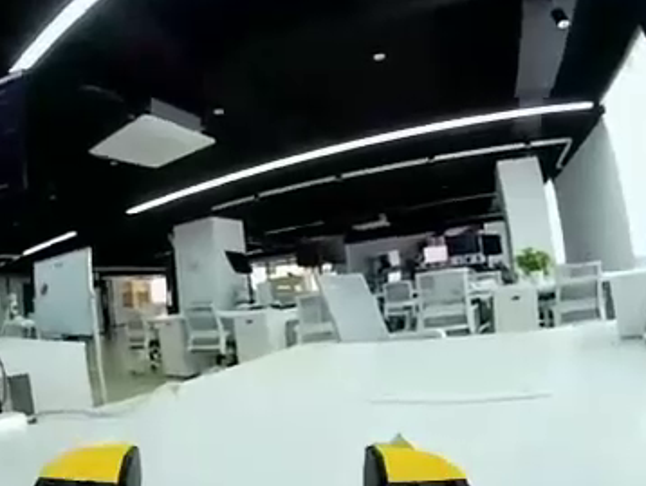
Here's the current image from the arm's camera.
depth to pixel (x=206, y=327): 394 cm
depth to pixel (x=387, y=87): 349 cm
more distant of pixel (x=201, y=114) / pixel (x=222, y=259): Pixel (x=222, y=259)
